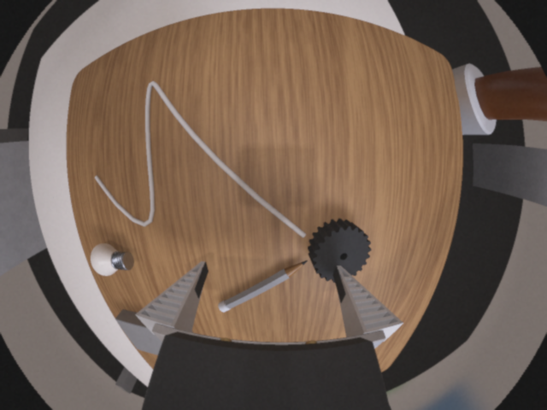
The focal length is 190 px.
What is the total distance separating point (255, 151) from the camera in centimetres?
12.3

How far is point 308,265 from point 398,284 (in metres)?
0.112

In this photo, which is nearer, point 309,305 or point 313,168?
point 313,168

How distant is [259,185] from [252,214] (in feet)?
0.071

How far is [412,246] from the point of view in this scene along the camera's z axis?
14.7 centimetres

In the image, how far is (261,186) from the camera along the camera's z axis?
129 millimetres

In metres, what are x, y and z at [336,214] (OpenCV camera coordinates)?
(0.047, 0.007, 0.136)

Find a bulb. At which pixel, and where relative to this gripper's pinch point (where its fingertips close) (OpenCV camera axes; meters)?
(110, 260), offset (-0.140, 0.003, -0.008)

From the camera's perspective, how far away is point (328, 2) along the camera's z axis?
93 mm

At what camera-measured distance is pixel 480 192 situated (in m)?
1.006

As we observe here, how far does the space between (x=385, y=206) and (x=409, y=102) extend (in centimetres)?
9.7

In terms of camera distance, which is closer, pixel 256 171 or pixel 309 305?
pixel 256 171

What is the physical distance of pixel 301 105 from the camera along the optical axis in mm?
117

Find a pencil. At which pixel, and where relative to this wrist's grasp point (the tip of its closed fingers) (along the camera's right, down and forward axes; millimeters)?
(260, 287), offset (-9, 20, 16)

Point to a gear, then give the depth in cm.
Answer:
(337, 246), 12.1 cm

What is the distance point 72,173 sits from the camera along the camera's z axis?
11.7 cm

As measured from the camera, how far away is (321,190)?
131mm

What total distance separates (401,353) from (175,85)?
9.786ft

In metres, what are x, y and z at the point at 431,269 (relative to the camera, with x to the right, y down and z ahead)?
(0.186, 0.076, 0.157)

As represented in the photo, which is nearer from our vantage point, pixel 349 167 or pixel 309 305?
pixel 349 167
